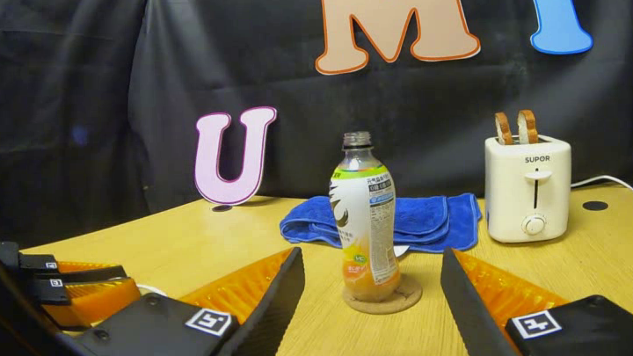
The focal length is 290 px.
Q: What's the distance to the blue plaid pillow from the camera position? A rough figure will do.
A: can't see any blue plaid pillow
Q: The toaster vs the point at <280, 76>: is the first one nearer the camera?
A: yes
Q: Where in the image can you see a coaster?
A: <383, 300>
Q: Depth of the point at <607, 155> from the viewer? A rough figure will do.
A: 37 cm
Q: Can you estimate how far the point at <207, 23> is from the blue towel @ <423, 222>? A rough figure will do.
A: 84 cm
